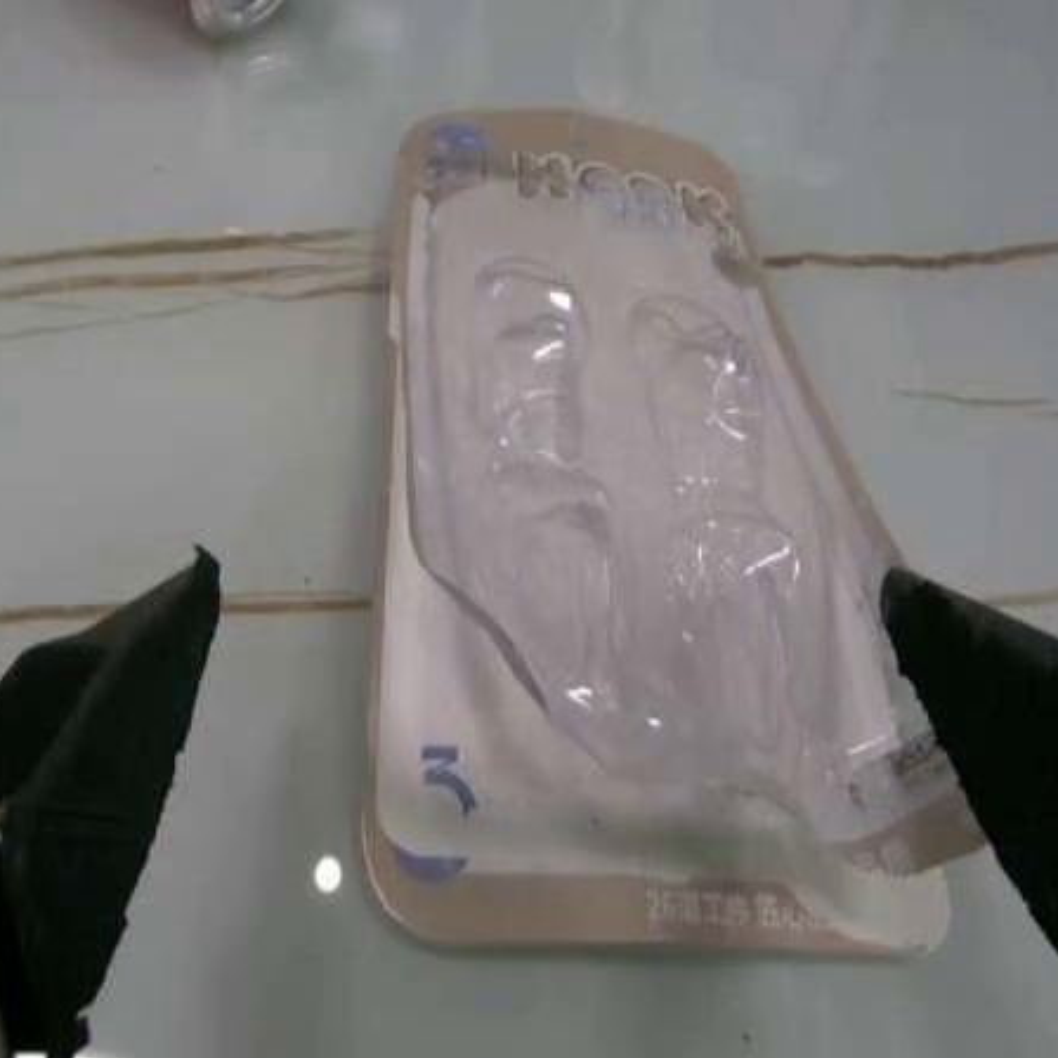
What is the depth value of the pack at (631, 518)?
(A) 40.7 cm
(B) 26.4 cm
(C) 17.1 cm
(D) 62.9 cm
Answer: (C) 17.1 cm
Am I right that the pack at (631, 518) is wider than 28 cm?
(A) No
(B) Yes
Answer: (A) No
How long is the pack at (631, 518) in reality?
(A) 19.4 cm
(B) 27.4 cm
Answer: (A) 19.4 cm
